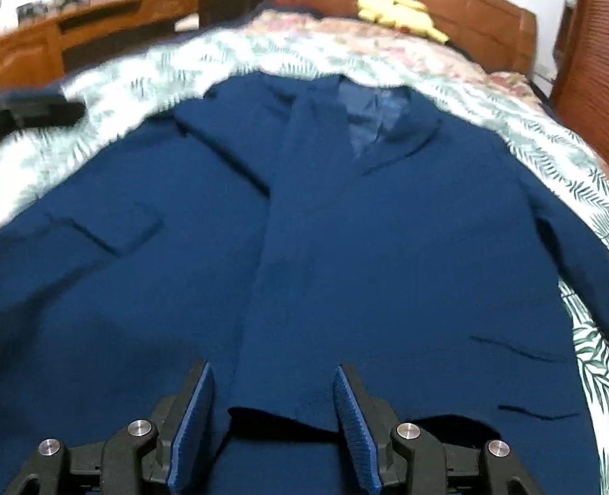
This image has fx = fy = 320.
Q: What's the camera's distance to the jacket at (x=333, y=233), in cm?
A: That's 20.9 cm.
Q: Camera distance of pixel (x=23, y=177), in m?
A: 0.245 m from the camera.
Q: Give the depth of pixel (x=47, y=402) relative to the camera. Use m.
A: Around 0.093 m.
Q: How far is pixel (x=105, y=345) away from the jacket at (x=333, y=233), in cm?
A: Roughly 15.1 cm in a straight line.
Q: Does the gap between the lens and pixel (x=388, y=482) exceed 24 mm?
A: Yes
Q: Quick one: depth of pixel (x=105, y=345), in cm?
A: I'd estimate 12.2 cm.
